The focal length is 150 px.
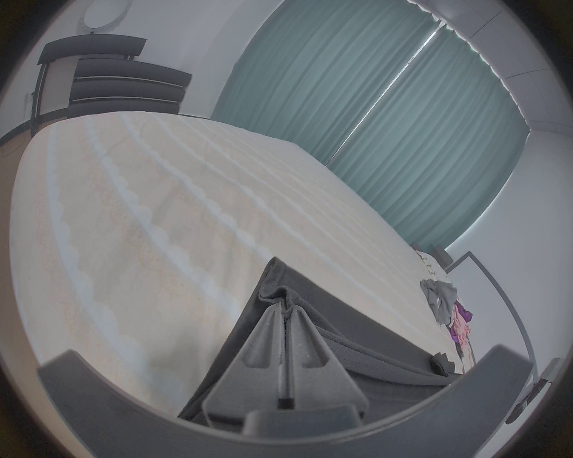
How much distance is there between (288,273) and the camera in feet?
0.539

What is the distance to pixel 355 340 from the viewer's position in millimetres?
148

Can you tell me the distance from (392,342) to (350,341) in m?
0.110

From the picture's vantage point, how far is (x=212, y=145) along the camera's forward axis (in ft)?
1.013

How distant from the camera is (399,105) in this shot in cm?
96.7

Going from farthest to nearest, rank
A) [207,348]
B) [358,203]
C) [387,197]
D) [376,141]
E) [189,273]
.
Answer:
1. [387,197]
2. [376,141]
3. [358,203]
4. [189,273]
5. [207,348]

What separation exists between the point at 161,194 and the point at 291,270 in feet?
0.570

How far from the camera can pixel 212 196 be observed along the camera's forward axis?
19.5 cm

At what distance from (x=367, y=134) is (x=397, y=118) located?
1.120 feet

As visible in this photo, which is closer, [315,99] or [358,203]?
[358,203]

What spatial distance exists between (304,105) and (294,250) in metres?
1.662

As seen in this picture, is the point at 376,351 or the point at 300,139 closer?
the point at 376,351

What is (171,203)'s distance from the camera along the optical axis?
0.483ft

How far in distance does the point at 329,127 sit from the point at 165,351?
1.698 metres

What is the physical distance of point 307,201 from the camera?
0.372 meters

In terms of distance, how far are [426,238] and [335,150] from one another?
1.425 metres

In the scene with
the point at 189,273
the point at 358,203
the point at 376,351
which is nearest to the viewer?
the point at 189,273

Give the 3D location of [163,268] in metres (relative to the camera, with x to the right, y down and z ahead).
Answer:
(-0.099, 0.032, 0.104)

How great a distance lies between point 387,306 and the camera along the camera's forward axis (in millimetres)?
255

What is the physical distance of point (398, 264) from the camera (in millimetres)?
492

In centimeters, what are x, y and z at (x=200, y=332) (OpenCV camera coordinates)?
(-6.2, 7.5, 9.0)

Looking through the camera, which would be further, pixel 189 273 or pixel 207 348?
pixel 189 273

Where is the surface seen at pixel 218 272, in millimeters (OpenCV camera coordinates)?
(-62, 40, 132)
